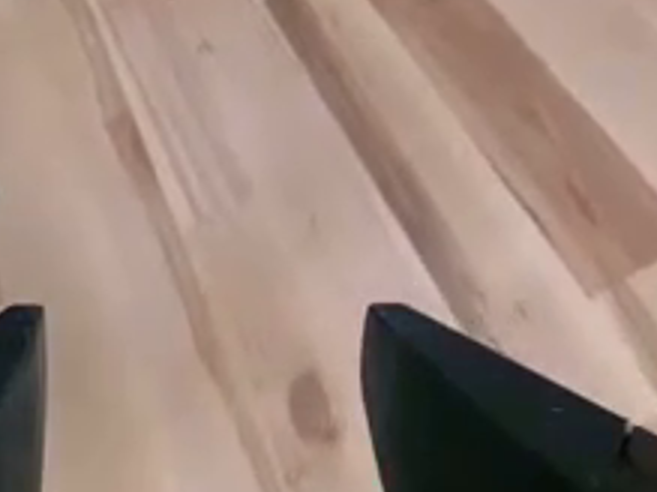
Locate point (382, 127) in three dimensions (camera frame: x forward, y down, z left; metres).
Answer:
(0.449, -0.054, -0.022)

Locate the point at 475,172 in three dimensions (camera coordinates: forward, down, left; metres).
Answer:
(0.423, -0.031, -0.058)

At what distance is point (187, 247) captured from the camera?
0.445 metres

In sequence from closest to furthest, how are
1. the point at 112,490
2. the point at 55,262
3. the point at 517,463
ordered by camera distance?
the point at 517,463 → the point at 112,490 → the point at 55,262

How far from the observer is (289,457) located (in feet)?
1.254

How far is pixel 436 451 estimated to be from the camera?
0.300 feet

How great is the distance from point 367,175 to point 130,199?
4.62 inches

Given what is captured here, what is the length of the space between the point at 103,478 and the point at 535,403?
1.119 ft

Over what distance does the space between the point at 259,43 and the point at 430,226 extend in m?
0.146

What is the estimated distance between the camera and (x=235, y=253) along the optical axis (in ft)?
1.429

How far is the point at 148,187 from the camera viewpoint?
0.469 m

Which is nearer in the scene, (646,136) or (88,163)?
(646,136)

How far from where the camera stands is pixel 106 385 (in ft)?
1.377

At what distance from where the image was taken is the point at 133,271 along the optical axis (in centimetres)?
44.7

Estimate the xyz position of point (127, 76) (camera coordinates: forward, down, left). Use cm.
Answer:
(51.3, -9.2, 10.9)

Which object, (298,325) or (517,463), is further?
(298,325)

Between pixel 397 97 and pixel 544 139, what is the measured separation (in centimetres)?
6.9

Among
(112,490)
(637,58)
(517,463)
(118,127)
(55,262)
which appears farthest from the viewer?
(118,127)

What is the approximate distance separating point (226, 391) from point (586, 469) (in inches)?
13.29

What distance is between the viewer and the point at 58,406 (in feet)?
1.379

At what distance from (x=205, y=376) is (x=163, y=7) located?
0.750 feet

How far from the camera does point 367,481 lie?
14.56 inches

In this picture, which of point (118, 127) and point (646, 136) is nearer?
point (646, 136)
